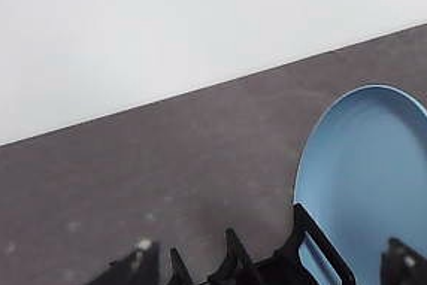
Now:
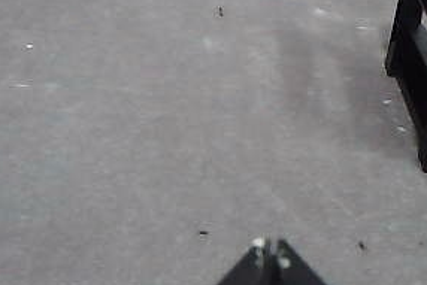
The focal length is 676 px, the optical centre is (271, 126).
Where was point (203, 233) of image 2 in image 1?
out of view
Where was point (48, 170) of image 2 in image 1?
out of view
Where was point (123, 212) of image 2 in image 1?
out of view
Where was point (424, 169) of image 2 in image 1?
out of view
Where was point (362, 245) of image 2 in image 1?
out of view
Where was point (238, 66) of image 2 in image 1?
out of view
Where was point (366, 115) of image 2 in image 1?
out of view
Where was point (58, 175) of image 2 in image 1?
out of view
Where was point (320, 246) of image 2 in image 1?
out of view
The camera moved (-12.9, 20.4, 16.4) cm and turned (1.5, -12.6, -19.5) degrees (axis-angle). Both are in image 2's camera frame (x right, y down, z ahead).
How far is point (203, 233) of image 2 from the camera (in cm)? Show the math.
In image 1: out of view, so can't triangulate
Depth ≈ 31.0 cm
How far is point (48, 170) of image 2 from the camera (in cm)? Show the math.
In image 1: out of view, so can't triangulate
Depth ≈ 33.5 cm
